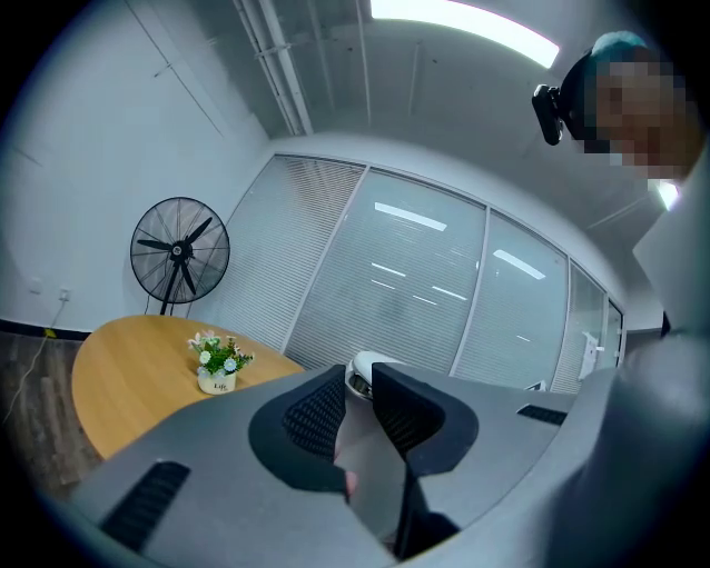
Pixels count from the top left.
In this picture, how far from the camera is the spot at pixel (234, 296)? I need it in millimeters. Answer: ~1172 millimeters
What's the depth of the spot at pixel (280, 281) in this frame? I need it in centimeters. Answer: ~116.7 centimeters
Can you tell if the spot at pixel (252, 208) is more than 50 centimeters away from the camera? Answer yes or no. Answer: yes
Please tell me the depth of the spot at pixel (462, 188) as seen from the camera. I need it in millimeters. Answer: ~1235 millimeters
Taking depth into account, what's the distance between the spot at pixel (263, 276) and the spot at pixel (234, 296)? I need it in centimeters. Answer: ~30.6 centimeters
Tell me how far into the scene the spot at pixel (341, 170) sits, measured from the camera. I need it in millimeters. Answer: ~1378 millimeters
